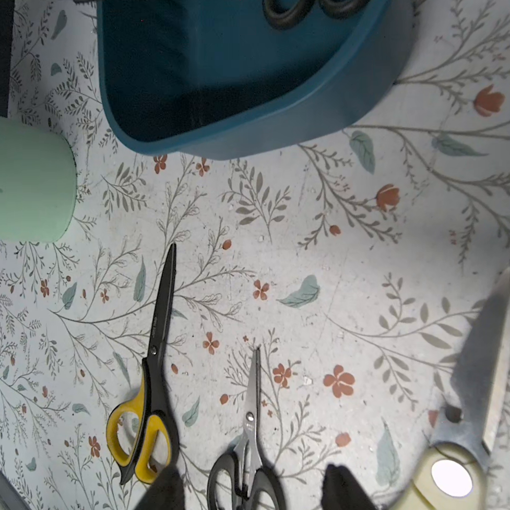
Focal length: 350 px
Query: At a constant speed, which of the scissors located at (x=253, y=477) or the thin metal blade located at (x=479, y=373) would the camera reach later if heading straight for it?
Result: the scissors
Query: Does the right side of the frame lie nearer to the thin metal blade than the left side does?
Result: yes
Query: Scanning this photo from top to bottom, which do you reach first, the thin metal blade or the scissors?
Result: the thin metal blade
Query: If the camera had to face away from the thin metal blade, which way would it rotate, left or right?
Result: left
Query: Leaving out the nearer of the thin metal blade and the scissors to the camera, is the scissors the one left?
Result: yes
Query: If y increases upward from the bottom of the image, is the y of the thin metal blade minus the y of the scissors positive or negative?
Result: positive
